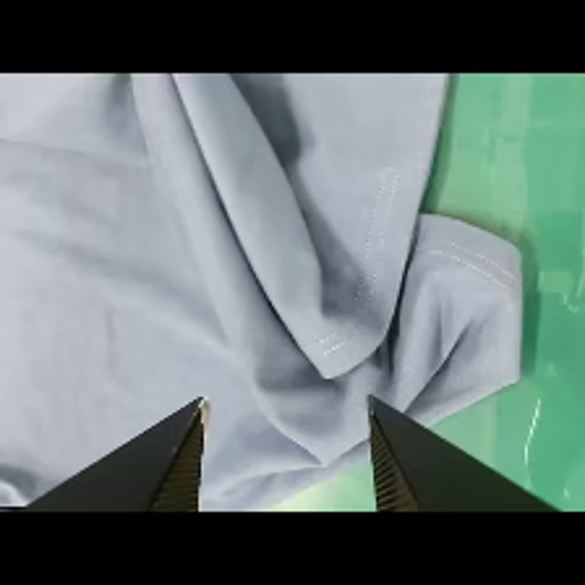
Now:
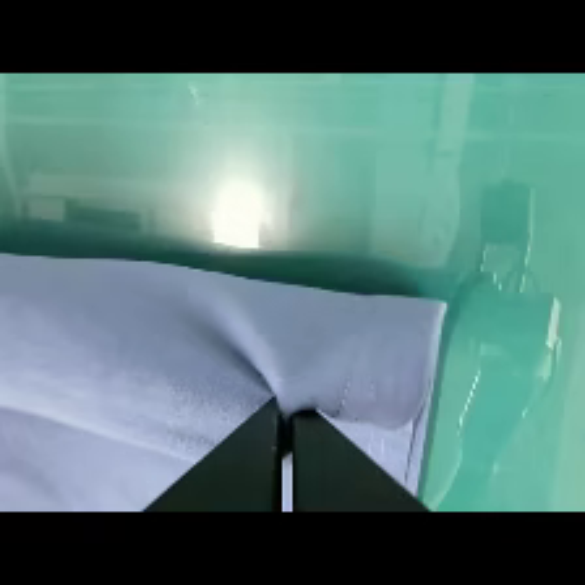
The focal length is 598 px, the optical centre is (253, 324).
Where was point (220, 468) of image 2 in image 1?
on the gripper
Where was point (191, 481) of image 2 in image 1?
on the gripper
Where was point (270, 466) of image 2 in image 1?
on the gripper
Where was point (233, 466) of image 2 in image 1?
on the gripper
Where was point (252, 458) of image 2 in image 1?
on the gripper
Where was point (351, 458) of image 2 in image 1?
on the gripper
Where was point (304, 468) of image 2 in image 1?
on the gripper
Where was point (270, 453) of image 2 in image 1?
on the gripper
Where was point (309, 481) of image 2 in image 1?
on the gripper
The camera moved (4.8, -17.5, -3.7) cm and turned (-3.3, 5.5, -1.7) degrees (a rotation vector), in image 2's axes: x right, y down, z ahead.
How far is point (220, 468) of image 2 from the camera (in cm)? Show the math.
Same point in image 1: it moves with the camera, so can't triangulate
Depth ≈ 12.0 cm
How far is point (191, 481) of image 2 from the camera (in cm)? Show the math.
Same point in image 1: it moves with the camera, so can't triangulate
Depth ≈ 11.4 cm
